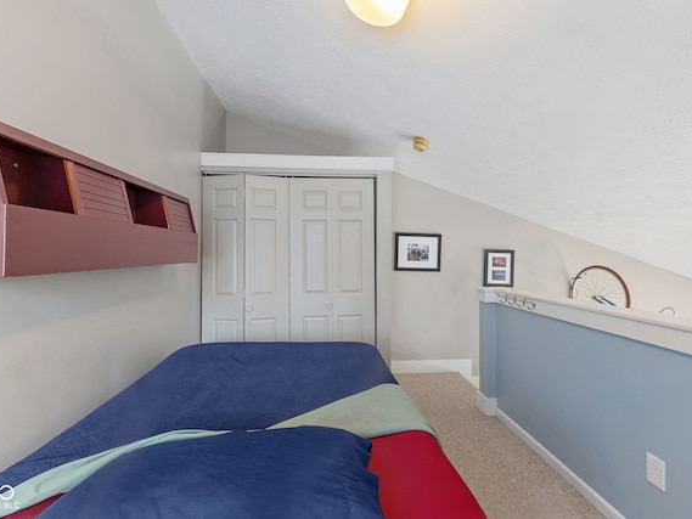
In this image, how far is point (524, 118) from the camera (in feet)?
5.83

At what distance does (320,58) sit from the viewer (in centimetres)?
191

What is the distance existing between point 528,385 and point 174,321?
94.2 inches

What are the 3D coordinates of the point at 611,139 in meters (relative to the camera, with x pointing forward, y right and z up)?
(1.65, 1.42, 0.65)

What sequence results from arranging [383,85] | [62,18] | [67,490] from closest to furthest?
[67,490], [62,18], [383,85]

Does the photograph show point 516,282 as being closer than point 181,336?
No

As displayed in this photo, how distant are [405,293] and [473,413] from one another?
132 centimetres

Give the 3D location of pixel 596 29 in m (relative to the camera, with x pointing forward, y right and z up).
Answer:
(1.15, 0.93, 0.85)

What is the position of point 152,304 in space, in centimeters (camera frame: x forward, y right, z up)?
(183, -111, -26)

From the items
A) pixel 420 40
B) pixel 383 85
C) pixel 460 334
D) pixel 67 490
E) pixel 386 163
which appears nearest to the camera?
pixel 67 490

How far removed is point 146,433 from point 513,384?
2225 millimetres

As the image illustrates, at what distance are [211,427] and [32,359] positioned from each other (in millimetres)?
642

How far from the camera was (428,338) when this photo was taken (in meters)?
3.42

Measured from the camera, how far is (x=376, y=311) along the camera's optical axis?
267 cm

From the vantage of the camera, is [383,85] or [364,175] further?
[364,175]

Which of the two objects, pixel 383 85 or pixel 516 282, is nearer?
pixel 383 85

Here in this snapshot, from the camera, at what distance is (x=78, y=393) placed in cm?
128

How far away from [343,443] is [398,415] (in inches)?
13.8

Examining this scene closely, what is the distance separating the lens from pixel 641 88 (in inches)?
50.9

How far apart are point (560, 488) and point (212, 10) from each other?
10.7 ft

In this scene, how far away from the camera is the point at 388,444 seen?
0.90 meters

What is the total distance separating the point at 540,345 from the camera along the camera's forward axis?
1.96 metres

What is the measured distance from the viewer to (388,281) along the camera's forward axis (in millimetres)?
2670
